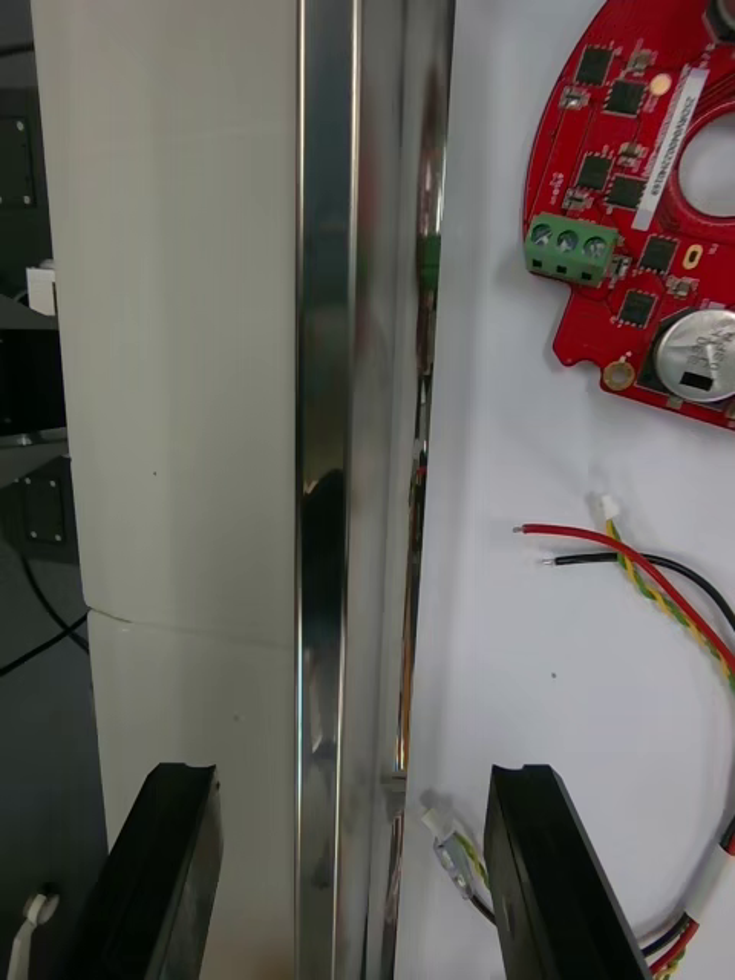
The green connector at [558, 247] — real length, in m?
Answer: About 0.017 m
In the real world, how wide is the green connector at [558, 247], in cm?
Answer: About 1.2 cm
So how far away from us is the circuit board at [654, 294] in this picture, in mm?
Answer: About 118 mm
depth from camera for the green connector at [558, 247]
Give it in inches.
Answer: About 4.4 in
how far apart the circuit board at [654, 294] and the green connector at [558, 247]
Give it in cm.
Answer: About 2.3 cm
